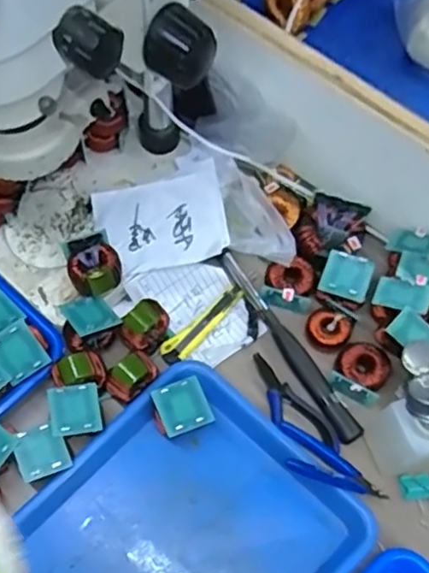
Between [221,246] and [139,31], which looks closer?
[139,31]

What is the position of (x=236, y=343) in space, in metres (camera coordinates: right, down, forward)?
(0.021, 0.063, 0.621)

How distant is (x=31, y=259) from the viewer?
63.2 centimetres

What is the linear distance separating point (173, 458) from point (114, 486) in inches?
2.44

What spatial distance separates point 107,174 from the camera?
0.694m

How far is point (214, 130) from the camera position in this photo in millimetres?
720

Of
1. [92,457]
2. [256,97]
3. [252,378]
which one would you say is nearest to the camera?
[92,457]

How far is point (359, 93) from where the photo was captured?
0.635 meters

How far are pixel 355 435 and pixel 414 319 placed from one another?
12.1cm

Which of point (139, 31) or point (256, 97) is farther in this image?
point (256, 97)

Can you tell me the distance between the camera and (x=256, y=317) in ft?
2.075

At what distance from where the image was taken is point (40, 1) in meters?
0.403

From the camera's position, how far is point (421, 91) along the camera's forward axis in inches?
30.38

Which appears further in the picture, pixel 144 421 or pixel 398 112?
pixel 398 112

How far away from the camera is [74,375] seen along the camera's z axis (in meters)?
0.547

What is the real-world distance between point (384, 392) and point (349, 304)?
0.097 metres

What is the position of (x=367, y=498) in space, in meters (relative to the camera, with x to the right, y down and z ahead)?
(0.145, 0.201, 0.546)

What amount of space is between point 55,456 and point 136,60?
343mm

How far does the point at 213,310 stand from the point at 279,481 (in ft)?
0.624

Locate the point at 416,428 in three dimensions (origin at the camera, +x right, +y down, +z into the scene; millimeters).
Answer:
(168, 122, 499)

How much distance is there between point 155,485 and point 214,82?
43.2cm

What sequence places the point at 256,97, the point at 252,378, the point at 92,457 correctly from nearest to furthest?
the point at 92,457, the point at 252,378, the point at 256,97

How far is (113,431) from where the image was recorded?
0.541m
